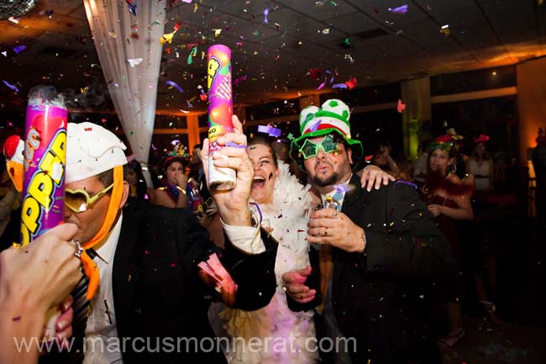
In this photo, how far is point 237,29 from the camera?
555 centimetres

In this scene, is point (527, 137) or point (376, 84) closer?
point (527, 137)

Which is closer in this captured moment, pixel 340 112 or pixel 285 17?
pixel 340 112

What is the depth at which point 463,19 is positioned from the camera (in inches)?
228

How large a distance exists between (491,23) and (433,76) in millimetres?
4983

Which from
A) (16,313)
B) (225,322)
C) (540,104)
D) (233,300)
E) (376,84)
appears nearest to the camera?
(16,313)

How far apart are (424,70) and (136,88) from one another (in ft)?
27.2

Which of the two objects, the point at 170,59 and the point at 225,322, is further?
the point at 170,59

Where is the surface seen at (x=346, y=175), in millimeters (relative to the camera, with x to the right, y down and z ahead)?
(433, -40, 2064)

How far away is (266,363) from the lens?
2.01 m

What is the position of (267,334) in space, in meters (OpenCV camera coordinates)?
(-0.03, 0.90, 2.08)

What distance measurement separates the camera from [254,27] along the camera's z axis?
18.2 ft

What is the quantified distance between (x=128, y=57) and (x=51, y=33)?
2.09m

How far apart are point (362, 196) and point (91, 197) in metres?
1.26

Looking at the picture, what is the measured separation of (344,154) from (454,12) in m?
4.74

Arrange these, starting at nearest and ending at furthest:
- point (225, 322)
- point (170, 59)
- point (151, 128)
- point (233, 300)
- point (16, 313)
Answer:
point (16, 313), point (233, 300), point (225, 322), point (151, 128), point (170, 59)

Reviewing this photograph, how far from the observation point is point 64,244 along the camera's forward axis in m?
0.76

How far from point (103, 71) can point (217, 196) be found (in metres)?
3.82

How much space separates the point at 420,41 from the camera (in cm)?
693

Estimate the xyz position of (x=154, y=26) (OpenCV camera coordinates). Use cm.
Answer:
(-139, -183, 412)

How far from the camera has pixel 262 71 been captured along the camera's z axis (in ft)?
28.2

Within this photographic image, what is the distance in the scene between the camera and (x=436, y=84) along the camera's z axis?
11078 mm

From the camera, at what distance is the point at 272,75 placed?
8883 mm
